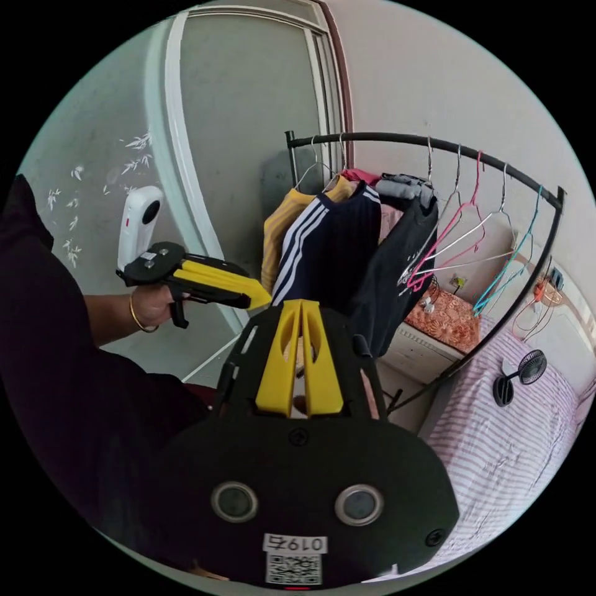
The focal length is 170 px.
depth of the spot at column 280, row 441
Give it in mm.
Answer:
43
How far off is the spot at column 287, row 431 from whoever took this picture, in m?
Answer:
0.046
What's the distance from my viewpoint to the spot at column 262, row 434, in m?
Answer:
0.044
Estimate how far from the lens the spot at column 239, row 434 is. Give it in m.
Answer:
0.044
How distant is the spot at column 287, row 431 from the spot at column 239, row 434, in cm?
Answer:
1.5
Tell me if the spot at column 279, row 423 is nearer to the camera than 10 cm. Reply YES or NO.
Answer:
YES
